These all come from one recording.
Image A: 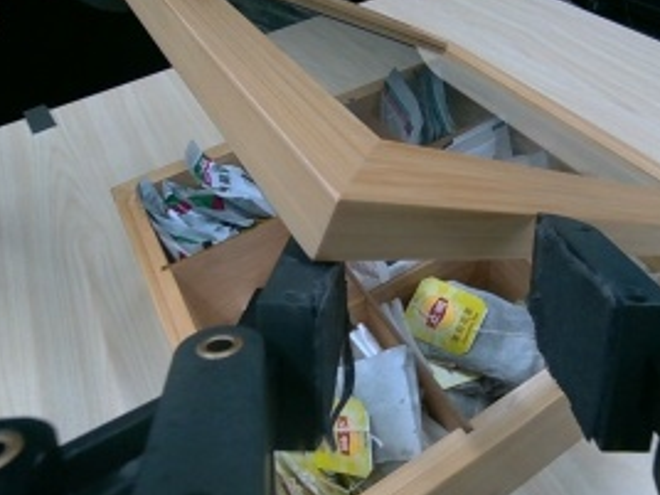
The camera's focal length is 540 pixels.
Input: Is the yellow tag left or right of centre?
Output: Right
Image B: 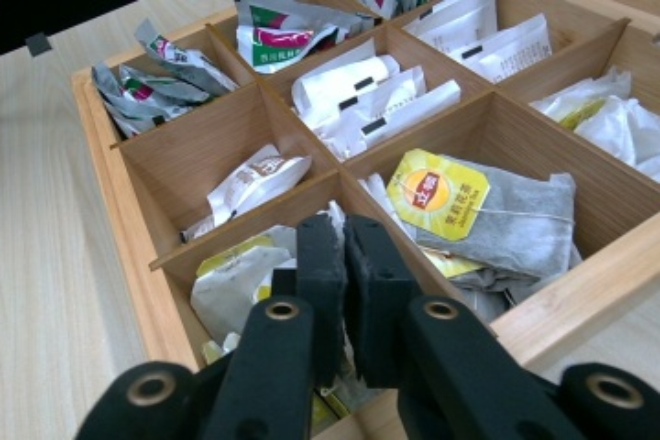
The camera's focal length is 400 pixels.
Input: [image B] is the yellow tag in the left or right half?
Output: Right
